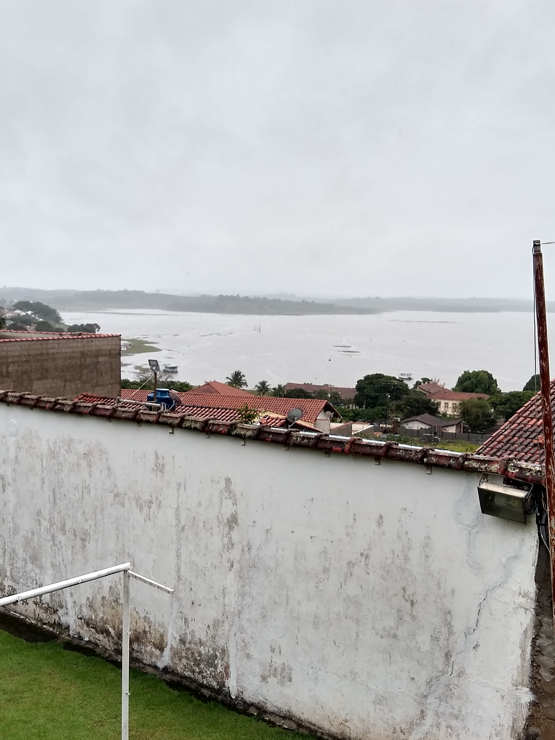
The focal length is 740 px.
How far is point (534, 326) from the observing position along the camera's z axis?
190 inches

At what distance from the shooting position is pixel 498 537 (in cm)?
526

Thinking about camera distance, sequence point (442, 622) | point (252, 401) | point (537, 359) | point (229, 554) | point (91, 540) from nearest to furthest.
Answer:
point (537, 359) → point (442, 622) → point (229, 554) → point (91, 540) → point (252, 401)

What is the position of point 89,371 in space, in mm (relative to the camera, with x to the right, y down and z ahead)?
(-6317, 74, 24906)

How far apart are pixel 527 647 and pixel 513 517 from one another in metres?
0.93

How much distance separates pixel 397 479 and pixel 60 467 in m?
4.14

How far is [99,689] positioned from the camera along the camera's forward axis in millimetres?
6896

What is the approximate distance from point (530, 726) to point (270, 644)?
7.44 feet

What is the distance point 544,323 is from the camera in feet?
15.3

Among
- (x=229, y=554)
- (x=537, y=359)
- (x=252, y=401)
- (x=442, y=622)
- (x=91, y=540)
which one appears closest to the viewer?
(x=537, y=359)

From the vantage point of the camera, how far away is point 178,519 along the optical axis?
7059mm

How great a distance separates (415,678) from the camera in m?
5.63

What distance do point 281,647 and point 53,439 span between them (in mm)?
3565

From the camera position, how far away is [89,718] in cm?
635

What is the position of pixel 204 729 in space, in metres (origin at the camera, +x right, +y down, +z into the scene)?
(-0.63, 3.12, 6.22)

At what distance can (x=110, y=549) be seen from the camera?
7685 millimetres

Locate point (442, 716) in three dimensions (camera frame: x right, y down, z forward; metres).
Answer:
(1.26, 2.64, 5.48)

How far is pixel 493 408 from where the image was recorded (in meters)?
71.6

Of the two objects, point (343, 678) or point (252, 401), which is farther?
point (252, 401)

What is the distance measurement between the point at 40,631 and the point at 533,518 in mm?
5819

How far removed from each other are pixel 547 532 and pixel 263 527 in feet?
8.04

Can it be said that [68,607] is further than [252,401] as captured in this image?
No

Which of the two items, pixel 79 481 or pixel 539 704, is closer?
pixel 539 704
